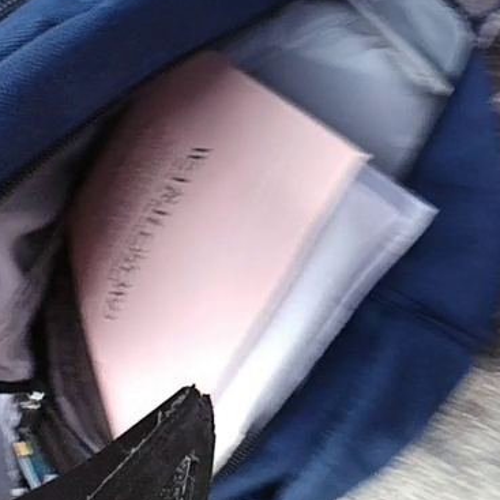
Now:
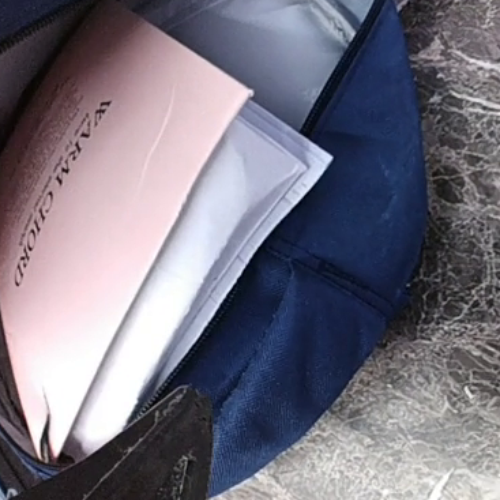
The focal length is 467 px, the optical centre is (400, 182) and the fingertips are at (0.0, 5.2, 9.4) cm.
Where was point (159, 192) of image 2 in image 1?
[269, 242]
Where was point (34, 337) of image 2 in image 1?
[128, 368]
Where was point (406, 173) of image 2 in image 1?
[493, 218]
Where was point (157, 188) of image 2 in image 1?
[266, 239]
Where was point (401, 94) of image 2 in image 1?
[487, 143]
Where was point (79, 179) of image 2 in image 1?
[178, 222]
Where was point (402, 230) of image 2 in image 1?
[489, 273]
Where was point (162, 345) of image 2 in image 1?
[270, 385]
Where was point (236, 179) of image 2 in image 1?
[343, 233]
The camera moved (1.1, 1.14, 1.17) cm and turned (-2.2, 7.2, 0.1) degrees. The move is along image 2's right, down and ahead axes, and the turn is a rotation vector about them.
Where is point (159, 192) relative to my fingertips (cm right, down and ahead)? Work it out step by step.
In image 1: (269, 242)
Lens distortion: too large to triangulate
Estimated depth ≈ 13.2 cm
Right of the camera ≈ -7.5 cm
Down from the camera ≈ 0.3 cm
Offset = (right, down, depth) − fingertips = (-7.5, 0.3, 13.2) − (0.0, 5.2, 9.4) = (-7.5, -4.9, 3.8) cm
Between the fingers? no
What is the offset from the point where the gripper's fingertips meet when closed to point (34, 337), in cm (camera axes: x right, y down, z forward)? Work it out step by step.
In image 1: (128, 368)
Lens distortion: too large to triangulate
Estimated depth ≈ 13.9 cm
Right of the camera ≈ -14.5 cm
Down from the camera ≈ 6.2 cm
Offset = (right, down, depth) − fingertips = (-14.5, 6.2, 13.9) − (0.0, 5.2, 9.4) = (-14.5, 1.0, 4.5) cm
Between the fingers? no
